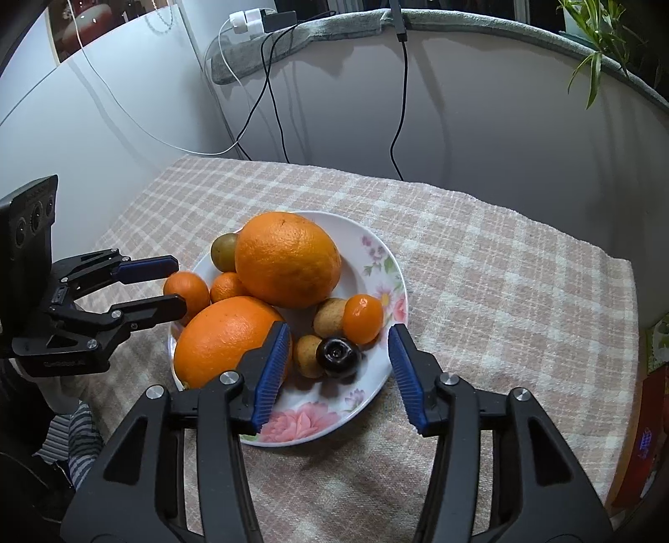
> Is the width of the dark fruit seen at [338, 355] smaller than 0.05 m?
yes
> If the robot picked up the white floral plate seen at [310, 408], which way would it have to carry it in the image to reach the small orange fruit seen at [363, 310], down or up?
up
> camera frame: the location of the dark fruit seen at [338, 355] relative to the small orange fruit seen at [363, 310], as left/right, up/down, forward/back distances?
left by 0.014 m, down by 0.022 m, back by 0.012 m
